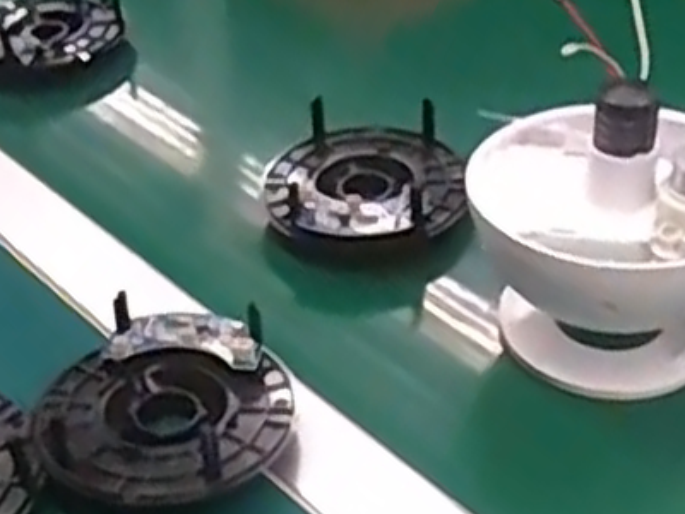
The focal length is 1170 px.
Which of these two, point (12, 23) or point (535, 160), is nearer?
point (535, 160)

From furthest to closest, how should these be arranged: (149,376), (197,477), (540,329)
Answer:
(540,329), (149,376), (197,477)

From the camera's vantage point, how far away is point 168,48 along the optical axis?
1392mm

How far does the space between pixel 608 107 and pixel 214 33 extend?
0.969 meters

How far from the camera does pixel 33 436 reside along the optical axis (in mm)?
450

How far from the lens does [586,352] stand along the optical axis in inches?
20.50

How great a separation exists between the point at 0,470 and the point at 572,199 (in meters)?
0.246

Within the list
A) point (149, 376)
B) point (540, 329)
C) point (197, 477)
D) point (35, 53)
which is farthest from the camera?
point (35, 53)

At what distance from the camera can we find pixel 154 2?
53.44 inches

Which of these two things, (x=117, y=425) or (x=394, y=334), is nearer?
(x=117, y=425)

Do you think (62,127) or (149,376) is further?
(62,127)

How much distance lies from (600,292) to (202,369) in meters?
0.165

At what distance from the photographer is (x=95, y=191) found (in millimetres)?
686

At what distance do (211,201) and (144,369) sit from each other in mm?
163

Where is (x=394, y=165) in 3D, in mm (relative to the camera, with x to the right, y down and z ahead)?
(26, -46, 591)

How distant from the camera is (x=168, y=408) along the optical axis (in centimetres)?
47.1

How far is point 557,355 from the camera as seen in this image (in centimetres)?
52.9

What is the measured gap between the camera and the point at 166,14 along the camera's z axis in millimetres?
1375

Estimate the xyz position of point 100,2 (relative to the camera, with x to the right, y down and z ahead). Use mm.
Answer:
(-154, -162, 746)

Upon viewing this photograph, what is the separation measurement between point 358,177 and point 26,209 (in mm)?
264

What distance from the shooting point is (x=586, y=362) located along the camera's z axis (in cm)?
51.6

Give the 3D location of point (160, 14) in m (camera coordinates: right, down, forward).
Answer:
(-0.214, -0.284, 1.373)

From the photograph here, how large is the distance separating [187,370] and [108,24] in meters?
0.323
